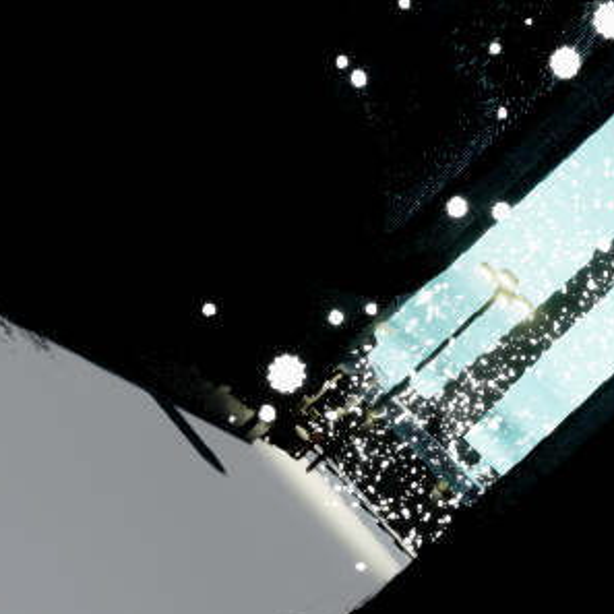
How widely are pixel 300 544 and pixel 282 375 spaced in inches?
363

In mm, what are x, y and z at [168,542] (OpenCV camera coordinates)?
(-1199, 2056, 5520)

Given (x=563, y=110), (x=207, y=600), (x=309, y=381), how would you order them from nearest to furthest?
(x=207, y=600) → (x=563, y=110) → (x=309, y=381)

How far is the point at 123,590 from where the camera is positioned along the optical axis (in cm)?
410

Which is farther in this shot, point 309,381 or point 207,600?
point 309,381

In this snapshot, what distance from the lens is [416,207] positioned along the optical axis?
13235 millimetres

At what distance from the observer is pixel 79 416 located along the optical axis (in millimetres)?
6273

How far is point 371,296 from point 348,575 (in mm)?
5784

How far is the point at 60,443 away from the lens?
531 centimetres

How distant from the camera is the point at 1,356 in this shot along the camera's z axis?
5.80 meters

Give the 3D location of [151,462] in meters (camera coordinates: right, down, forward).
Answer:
(-1.72, 1.75, 7.17)

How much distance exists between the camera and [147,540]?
5156 mm

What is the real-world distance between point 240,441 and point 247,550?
287 inches

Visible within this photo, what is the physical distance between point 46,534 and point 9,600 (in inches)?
32.9

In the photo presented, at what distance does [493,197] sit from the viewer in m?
10.4

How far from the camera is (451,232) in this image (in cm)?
1026

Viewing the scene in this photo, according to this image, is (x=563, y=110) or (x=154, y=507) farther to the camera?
(x=563, y=110)

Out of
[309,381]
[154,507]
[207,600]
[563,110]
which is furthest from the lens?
[309,381]

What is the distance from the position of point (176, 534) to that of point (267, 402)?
9.34 metres

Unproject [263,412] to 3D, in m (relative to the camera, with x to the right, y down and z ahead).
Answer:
(-0.47, 1.16, 6.98)

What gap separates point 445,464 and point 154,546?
185 ft

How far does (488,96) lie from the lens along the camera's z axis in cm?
1197
